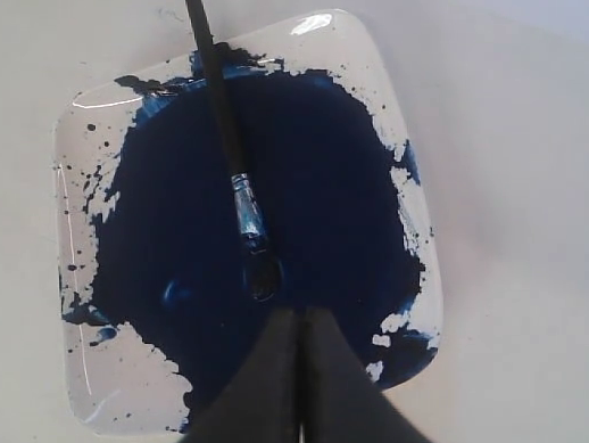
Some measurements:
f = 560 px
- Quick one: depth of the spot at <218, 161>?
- approx. 364 millimeters
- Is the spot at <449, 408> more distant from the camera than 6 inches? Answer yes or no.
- yes
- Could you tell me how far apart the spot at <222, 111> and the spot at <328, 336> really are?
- approx. 279 millimeters
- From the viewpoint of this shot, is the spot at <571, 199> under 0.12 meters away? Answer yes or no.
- no
